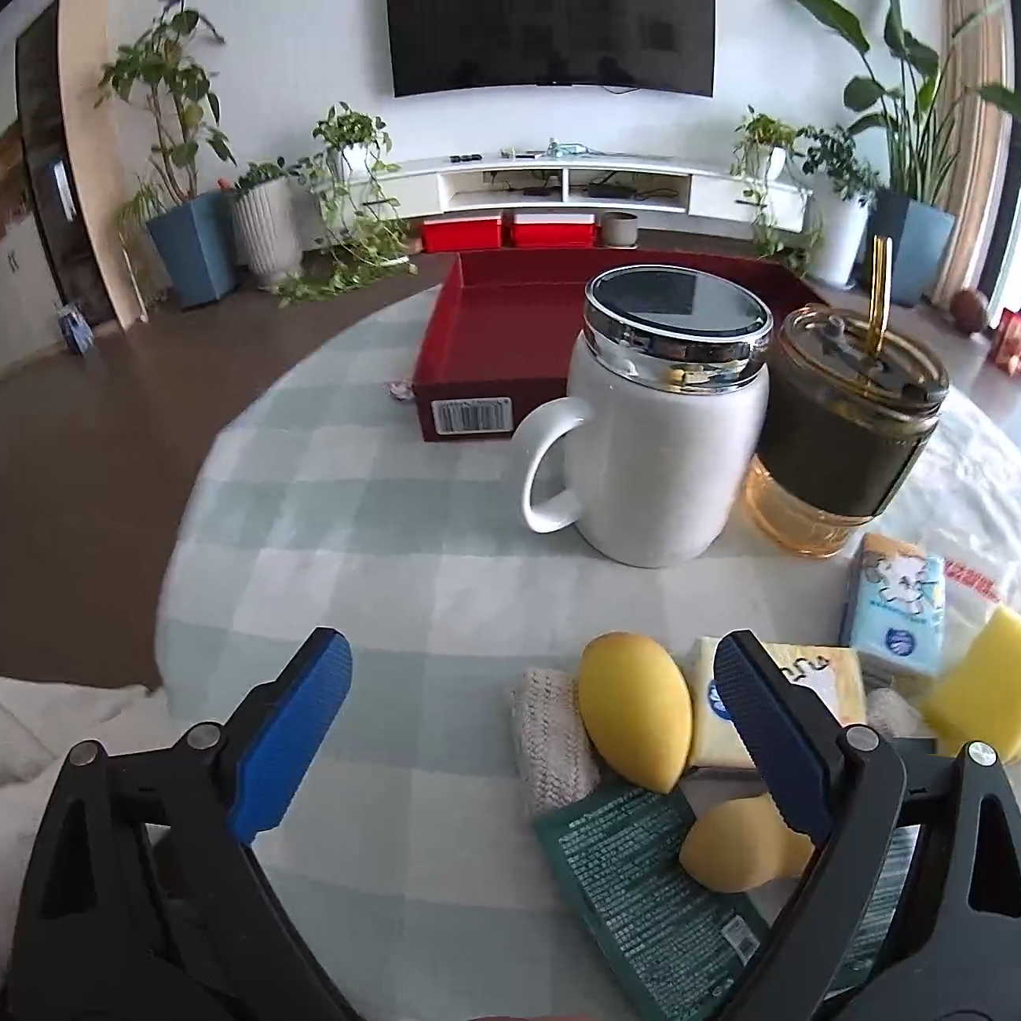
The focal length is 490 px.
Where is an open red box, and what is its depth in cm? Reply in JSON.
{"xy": [503, 329], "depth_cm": 35.2}
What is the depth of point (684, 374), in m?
0.145
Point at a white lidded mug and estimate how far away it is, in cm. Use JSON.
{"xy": [660, 439], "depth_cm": 16.4}
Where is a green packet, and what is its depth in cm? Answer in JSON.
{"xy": [637, 889], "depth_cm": 11.0}
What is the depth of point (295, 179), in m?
1.477
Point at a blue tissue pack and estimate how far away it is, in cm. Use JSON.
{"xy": [898, 607], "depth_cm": 16.1}
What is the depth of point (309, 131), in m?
1.454
